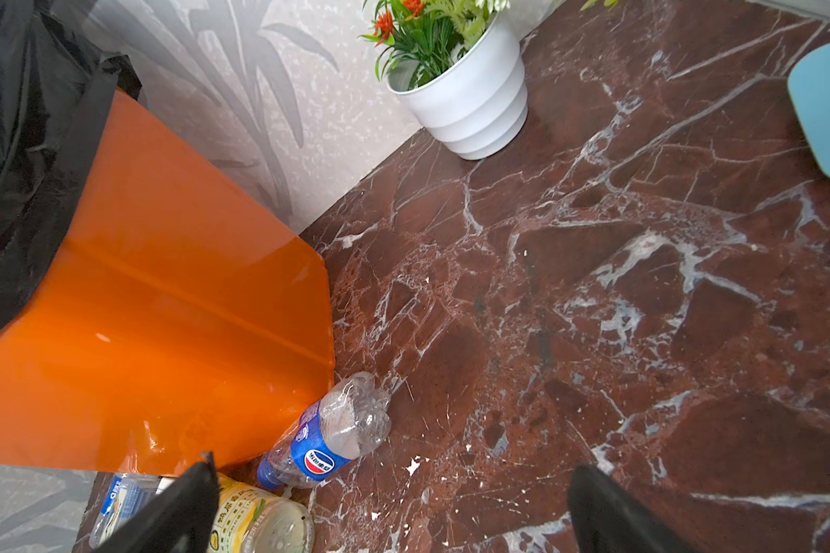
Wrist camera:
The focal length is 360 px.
How much lateral travel brings the tool tip in line with the Pepsi bottle at (x=328, y=439) (cm)? Round it. Don't use digits.
Left: five centimetres
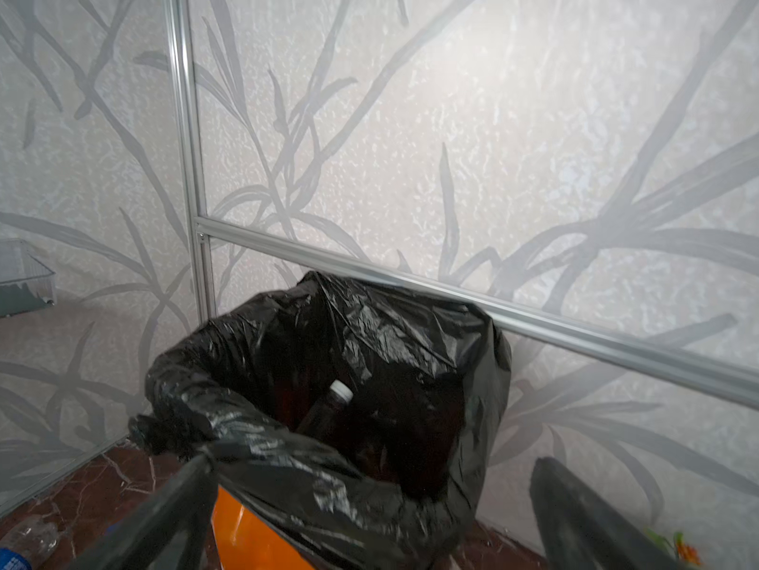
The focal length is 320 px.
How much lateral travel brings the tool tip in line with the white-capped bottle at (x=337, y=394) (cm)? Round it. Don't use digits.
Left: five centimetres
